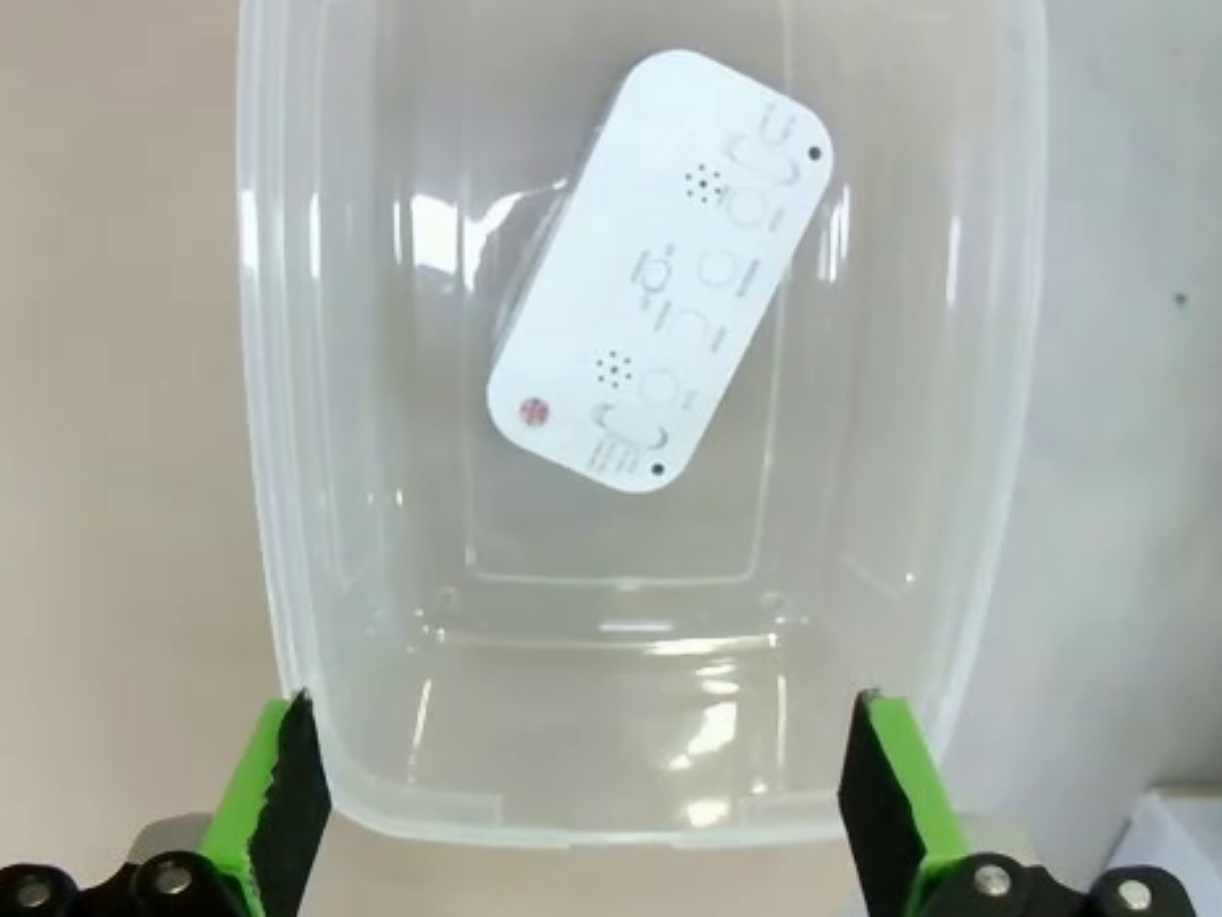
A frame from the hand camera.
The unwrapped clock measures 7.0 cm across.
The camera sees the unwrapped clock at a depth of 28.7 cm.
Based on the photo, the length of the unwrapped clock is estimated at 13.5 cm.
